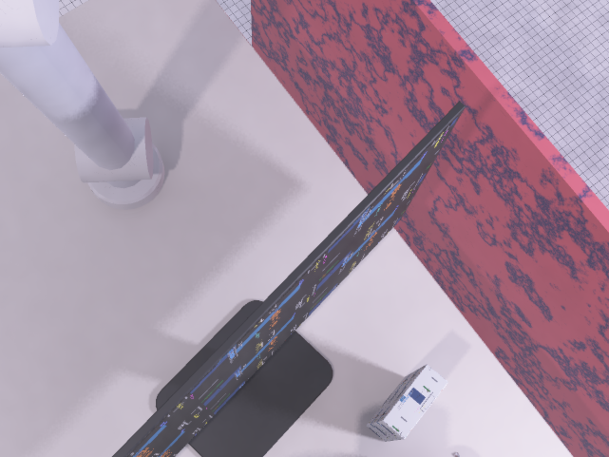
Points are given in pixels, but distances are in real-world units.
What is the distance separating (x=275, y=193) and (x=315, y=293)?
14.23 inches

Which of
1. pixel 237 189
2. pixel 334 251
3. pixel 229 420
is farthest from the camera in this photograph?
pixel 237 189

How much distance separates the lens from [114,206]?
1222 millimetres

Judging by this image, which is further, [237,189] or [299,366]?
[237,189]

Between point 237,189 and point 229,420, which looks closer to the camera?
point 229,420

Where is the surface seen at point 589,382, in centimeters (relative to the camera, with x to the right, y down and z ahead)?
(48.3, 26.1, 137.1)

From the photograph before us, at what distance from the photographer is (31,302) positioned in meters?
1.191

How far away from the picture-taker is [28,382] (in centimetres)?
116.0

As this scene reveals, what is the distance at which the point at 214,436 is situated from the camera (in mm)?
1142

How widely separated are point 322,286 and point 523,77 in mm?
1454

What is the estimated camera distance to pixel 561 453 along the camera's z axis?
1.168 m

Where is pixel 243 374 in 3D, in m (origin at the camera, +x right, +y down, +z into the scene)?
(-0.071, 0.171, 0.950)

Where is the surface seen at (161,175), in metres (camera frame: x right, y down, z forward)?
(-0.216, -0.080, 1.221)

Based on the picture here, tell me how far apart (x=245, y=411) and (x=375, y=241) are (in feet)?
1.037

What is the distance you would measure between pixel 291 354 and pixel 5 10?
28.88 inches

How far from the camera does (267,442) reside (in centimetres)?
114.4

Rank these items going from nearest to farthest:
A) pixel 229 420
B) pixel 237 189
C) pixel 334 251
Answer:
pixel 334 251 → pixel 229 420 → pixel 237 189

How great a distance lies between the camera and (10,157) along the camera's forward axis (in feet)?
4.103

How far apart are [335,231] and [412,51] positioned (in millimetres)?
565

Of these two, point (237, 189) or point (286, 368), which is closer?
point (286, 368)

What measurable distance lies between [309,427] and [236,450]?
109 mm

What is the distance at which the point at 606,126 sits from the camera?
7.055 feet

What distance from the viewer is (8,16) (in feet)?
1.812
